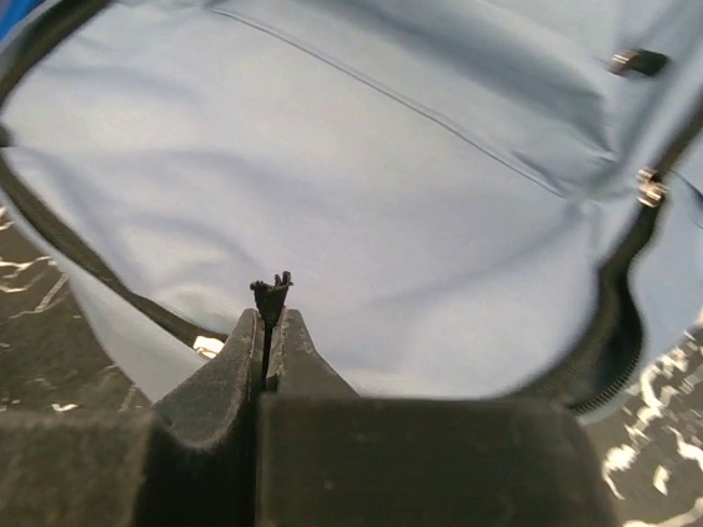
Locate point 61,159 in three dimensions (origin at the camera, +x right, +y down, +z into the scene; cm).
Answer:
(-13.9, -5.0, 24.6)

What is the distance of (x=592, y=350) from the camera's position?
21.8cm

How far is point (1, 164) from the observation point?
0.223m

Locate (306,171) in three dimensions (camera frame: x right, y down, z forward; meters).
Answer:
(-0.023, -0.045, 0.267)

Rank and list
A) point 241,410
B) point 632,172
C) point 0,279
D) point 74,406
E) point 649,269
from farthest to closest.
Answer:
point 0,279 > point 74,406 > point 632,172 > point 649,269 > point 241,410

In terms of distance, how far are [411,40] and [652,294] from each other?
0.538 feet

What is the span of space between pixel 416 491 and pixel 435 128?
259 millimetres

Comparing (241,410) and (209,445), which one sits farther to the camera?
(241,410)

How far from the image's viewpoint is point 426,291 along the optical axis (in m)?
0.245

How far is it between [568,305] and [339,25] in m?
0.185

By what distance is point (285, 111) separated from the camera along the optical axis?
27.9cm

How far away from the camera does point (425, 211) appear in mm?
260

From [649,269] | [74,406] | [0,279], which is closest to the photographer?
[649,269]

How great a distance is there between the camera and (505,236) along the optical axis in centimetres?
25.0

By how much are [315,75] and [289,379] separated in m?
0.231

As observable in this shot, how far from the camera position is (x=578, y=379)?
0.702 feet

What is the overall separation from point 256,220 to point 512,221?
0.386ft

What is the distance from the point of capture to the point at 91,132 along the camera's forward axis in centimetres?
25.7

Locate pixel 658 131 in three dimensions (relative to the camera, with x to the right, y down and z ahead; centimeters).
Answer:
(13.1, -5.7, 24.4)

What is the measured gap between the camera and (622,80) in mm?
256

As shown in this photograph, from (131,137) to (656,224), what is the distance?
0.240 metres

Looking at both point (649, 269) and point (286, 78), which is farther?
point (286, 78)

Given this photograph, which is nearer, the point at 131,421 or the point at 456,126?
the point at 131,421
